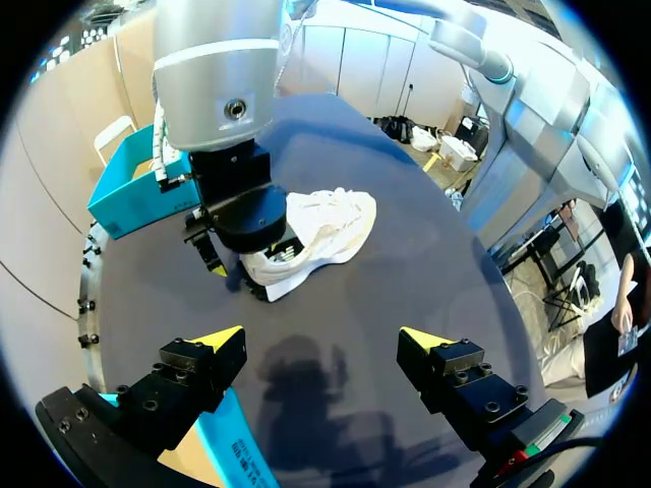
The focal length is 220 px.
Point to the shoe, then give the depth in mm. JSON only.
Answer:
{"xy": [326, 229], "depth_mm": 311}

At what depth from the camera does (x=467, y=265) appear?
42.1 cm

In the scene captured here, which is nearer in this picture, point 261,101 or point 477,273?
point 261,101

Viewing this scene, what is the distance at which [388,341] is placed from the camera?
329 millimetres

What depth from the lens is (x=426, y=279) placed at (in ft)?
1.303

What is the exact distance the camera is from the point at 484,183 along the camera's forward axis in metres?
0.662

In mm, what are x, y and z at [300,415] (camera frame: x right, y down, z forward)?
(-35, 255, 256)

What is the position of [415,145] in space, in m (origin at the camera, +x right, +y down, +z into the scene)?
(1.046, -1.173, 2.084)

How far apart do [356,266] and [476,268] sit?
304 mm

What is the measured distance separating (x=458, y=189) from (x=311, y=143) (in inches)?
44.75

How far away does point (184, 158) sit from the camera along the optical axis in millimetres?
358

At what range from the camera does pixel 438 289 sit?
38.6 cm

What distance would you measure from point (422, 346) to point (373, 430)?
0.298 meters

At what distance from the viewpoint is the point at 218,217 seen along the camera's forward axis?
0.162 metres

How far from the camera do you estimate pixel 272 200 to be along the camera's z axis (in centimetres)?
18.1

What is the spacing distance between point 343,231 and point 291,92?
215.1 cm

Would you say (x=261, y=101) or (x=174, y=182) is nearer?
(x=261, y=101)

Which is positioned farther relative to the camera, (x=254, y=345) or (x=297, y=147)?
(x=297, y=147)
